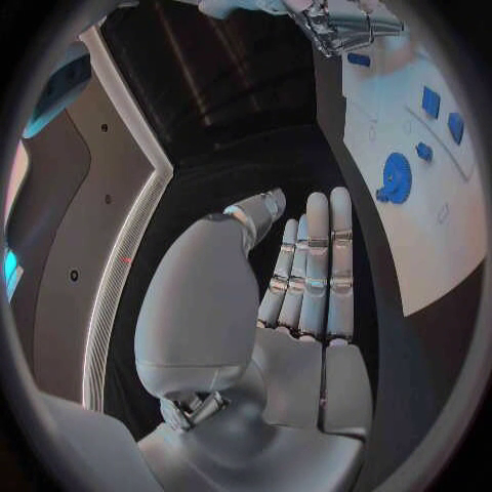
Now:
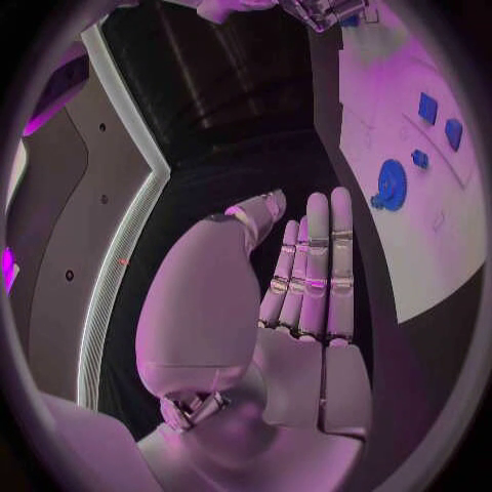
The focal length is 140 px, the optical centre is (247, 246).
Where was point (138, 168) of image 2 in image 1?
[141, 167]
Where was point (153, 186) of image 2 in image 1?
[156, 184]
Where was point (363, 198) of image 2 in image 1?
[368, 191]
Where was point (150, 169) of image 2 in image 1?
[152, 168]
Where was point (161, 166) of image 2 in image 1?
[163, 165]
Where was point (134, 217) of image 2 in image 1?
[137, 216]
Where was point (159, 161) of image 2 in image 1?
[161, 159]
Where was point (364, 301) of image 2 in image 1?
[369, 296]
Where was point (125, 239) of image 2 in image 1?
[129, 238]
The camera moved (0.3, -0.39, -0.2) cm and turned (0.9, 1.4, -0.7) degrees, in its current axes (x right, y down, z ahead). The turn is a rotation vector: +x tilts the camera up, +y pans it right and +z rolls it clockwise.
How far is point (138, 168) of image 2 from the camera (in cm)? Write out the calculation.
In image 1: (141, 167)
Lens distortion: too large to triangulate
Estimated depth ≈ 127.7 cm
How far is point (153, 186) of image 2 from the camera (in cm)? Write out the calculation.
In image 1: (156, 184)
Lens distortion: too large to triangulate
Estimated depth ≈ 137.2 cm
